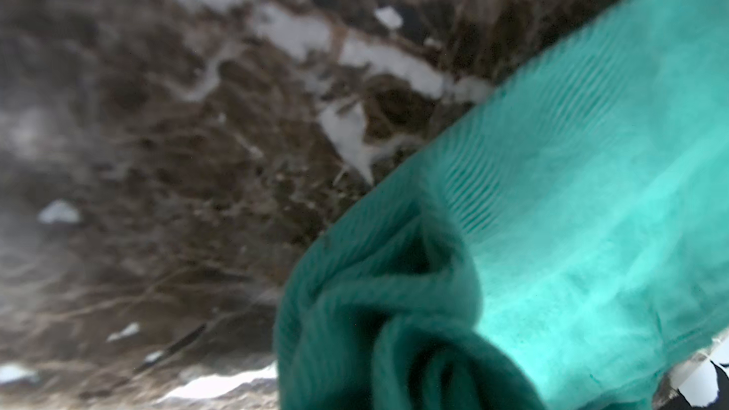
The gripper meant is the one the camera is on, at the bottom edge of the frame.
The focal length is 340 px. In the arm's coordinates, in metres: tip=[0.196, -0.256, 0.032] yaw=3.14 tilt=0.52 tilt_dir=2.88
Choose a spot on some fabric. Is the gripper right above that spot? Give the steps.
Fabric: at (688, 151)
Going straight down, the gripper lands at: (387, 341)
Error right in the image ≈ 0.093 m
Error up in the image ≈ 0.049 m
Image right, in the arm's axes = (cos(yaw), sin(yaw)) = (cos(3.14), sin(3.14)) = (-1.000, 0.002)
Image up, in the arm's axes = (-sin(yaw), cos(yaw)) = (-0.002, -1.000)
Move = error right · image right + error up · image up = 0.093 · (-1.000, 0.002) + 0.049 · (-0.002, -1.000) = (-0.093, -0.049) m
Goal = tip + move = (0.196, -0.256) + (-0.093, -0.049) = (0.103, -0.305) m
Distance to move = √((-0.093)² + (-0.049)²) = 0.105 m
Lined up (within 0.02 m)? 0.105 ≥ 0.02, so no
